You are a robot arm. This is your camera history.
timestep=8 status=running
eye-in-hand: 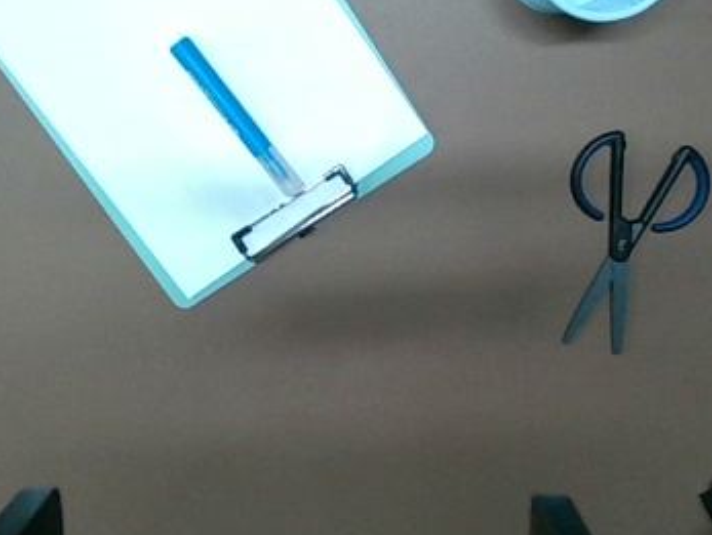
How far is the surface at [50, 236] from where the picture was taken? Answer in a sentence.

Measured from the camera, the surface at [50, 236] is 57 cm away.

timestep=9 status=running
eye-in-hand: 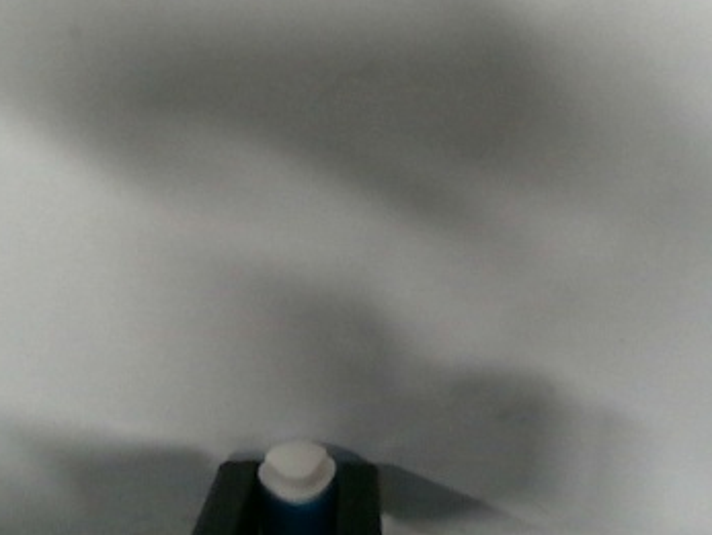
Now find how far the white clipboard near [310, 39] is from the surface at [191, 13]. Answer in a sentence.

The vector from the surface at [191, 13] to the white clipboard near [310, 39] has a length of 2 cm.

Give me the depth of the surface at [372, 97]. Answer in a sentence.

From the viewpoint of this photo, the surface at [372, 97] is 14 cm away.

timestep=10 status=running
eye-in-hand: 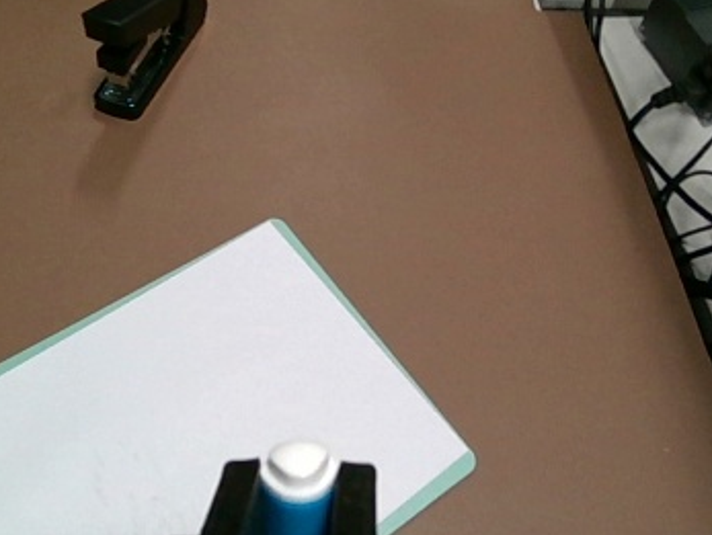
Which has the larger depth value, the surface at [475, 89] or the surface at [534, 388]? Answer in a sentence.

In this photo, of the surface at [475, 89] and the surface at [534, 388], the more distant one is the surface at [475, 89].

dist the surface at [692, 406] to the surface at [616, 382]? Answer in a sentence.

Measured point to point, the surface at [692, 406] and the surface at [616, 382] are 5 cm apart.

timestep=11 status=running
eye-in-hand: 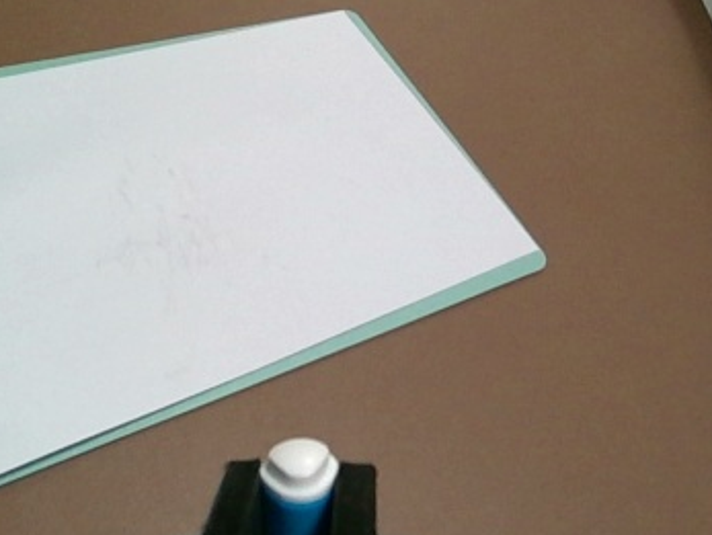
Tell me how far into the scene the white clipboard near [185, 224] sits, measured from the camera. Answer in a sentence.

The distance between the camera and the white clipboard near [185, 224] comes out to 39 cm.

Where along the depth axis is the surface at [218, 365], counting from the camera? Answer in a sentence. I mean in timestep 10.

The camera depth at the surface at [218, 365] is 51 cm.

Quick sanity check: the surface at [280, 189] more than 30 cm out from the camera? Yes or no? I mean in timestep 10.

yes

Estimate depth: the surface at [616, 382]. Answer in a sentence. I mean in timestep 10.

Measured from the camera, the surface at [616, 382] is 53 cm away.

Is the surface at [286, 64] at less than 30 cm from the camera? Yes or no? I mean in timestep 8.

no

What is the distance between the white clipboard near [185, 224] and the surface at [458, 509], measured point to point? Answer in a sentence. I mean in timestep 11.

The 3D distance between the white clipboard near [185, 224] and the surface at [458, 509] comes to 18 cm.

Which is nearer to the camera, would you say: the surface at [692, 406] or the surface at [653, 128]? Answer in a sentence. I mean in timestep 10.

Between the surface at [692, 406] and the surface at [653, 128], the one more in the foreground is the surface at [692, 406].

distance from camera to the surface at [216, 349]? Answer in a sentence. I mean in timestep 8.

The depth of the surface at [216, 349] is 59 cm.

